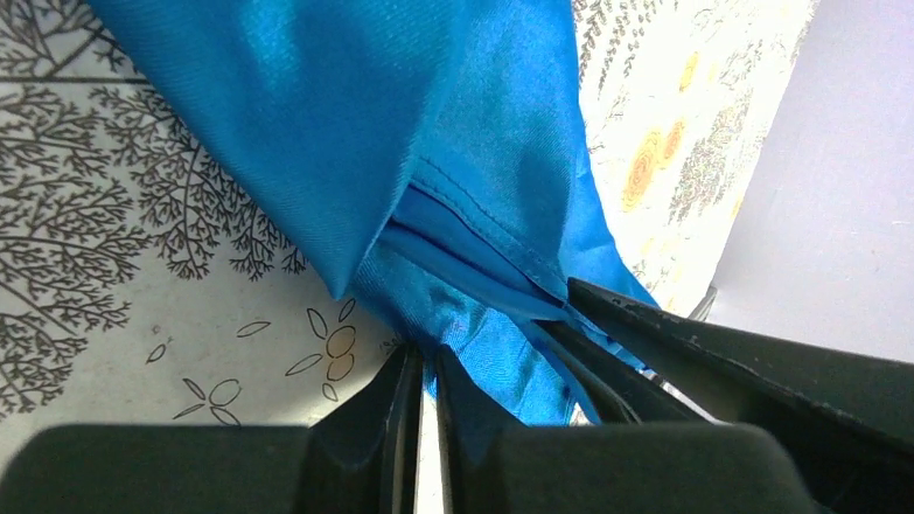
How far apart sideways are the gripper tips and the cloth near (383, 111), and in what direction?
Best guess: 0.6 cm left.
